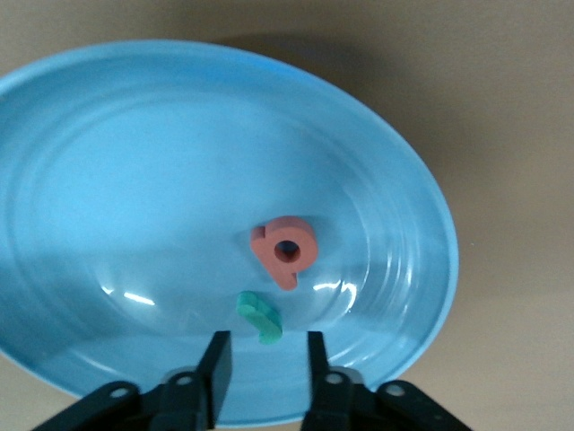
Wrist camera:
Is the blue plate seen at (108, 162) sitting left or right of the fingertips?
left
Up or down, in the image from the gripper's camera, to point the fingers at the blue plate seen at (108, 162)?
up
